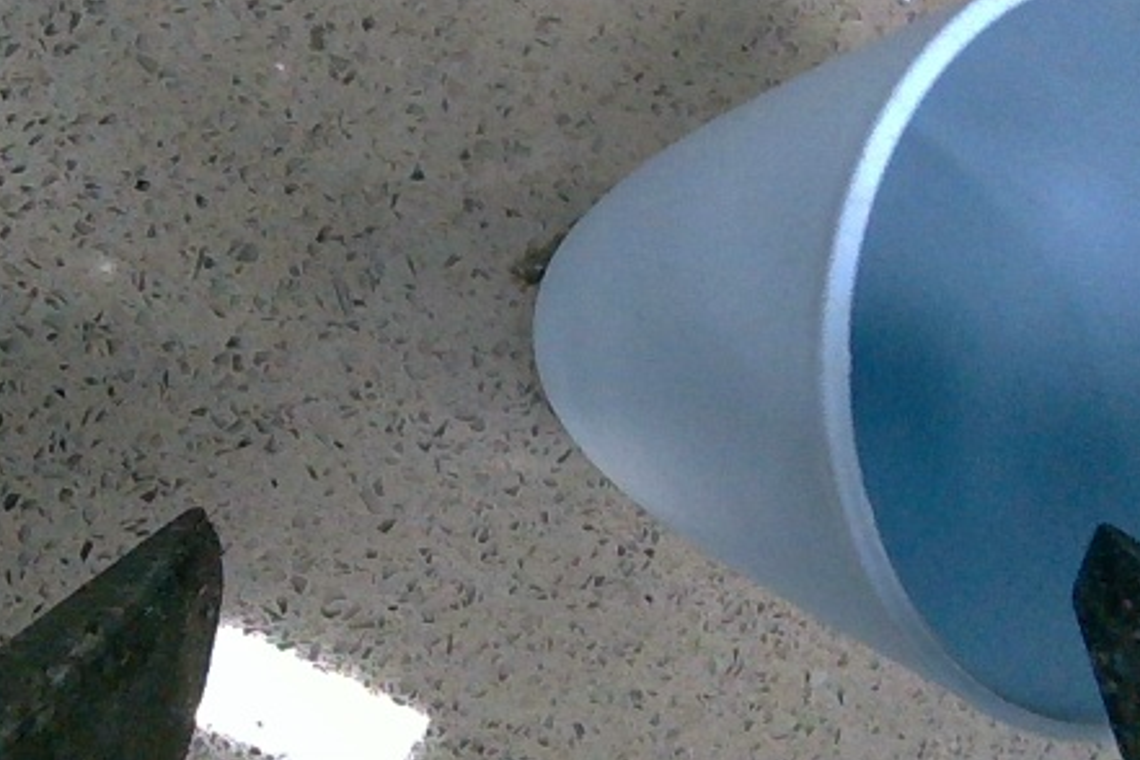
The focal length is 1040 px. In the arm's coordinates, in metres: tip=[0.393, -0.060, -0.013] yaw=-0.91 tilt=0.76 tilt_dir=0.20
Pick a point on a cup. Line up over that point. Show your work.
Cup: at (758, 381)
Going straight down, the gripper lands at: (410, 534)
Gap right in the image ≈ 0.004 m
Gap up in the image ≈ 0.016 m
Image right, in the arm's axes = (cos(yaw), sin(yaw)) = (cos(-0.91), sin(-0.91)) = (0.614, -0.790)
Image up, in the arm's axes = (-sin(yaw), cos(yaw)) = (0.790, 0.614)
Move = gap right × image right + gap up × image up = 0.004 × (0.614, -0.790) + 0.016 × (0.790, 0.614) = (0.015, 0.007) m
Target = tip + move = (0.393, -0.060) + (0.015, 0.007) = (0.408, -0.053) m
Length of the move = √(0.015² + 0.007²) = 0.017 m
Lined up to begin with (within 0.02 m)? 0.017 < 0.02, so yes
